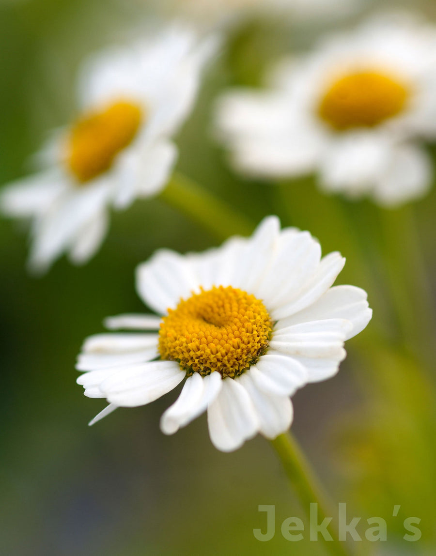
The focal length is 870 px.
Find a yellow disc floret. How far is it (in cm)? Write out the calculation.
Pixel: (215, 332)
Endpoints: (159, 342), (271, 322)
Span in pixels = sqrt((271 - 159)^2 + (342 - 322)^2) = 114 px
True span: about 1.2 cm
Distance = focal length * true span / span in pixels = 870 * 1.2 / 114 = 9.2 cm
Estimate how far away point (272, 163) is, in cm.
13.5
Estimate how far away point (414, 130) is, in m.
0.133
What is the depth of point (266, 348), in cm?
9.0
